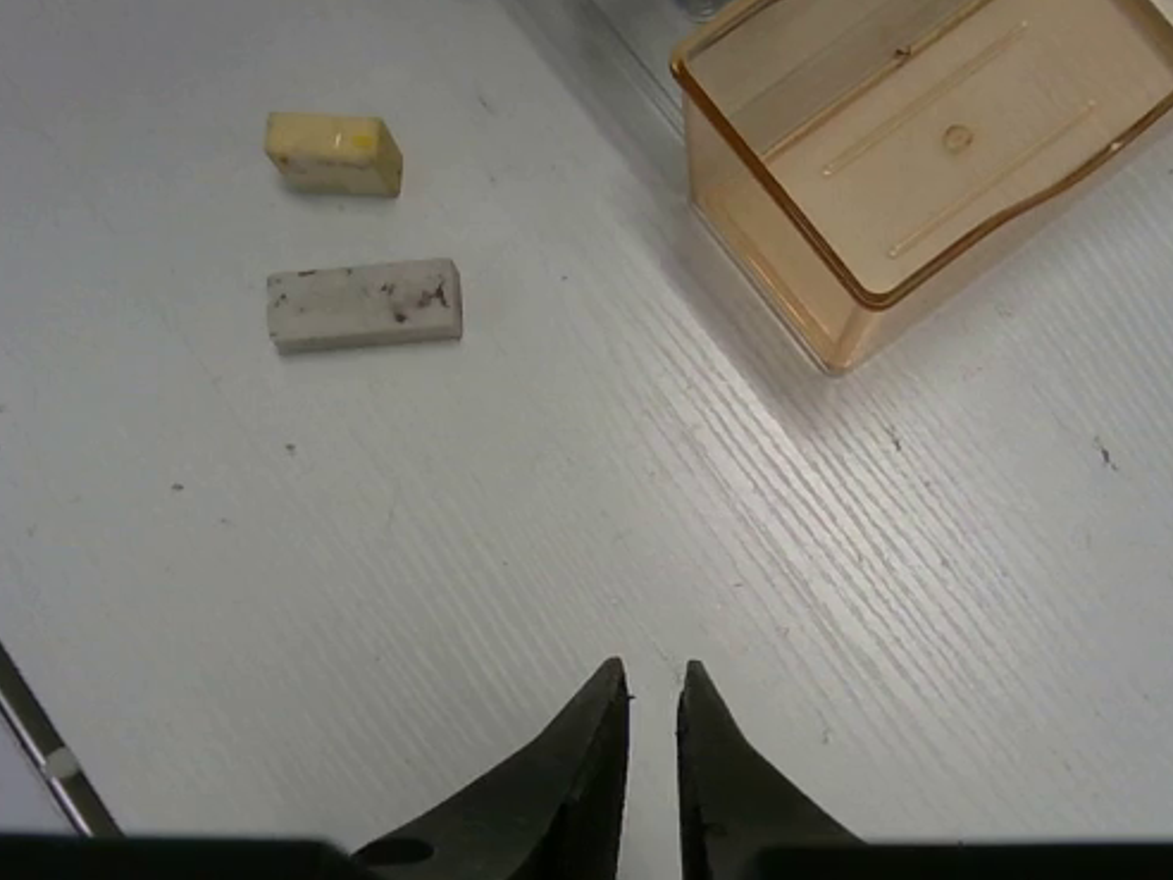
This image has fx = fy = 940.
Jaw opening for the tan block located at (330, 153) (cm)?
It measures about 2.3 cm.
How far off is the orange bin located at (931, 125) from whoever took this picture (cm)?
It's about 28.1 cm away.
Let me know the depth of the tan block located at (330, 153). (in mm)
Its depth is about 260 mm.
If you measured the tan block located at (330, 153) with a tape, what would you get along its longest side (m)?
Approximately 0.037 m.
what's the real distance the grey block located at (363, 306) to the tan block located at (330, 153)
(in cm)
approx 4.3 cm
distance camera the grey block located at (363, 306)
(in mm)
265 mm from the camera.
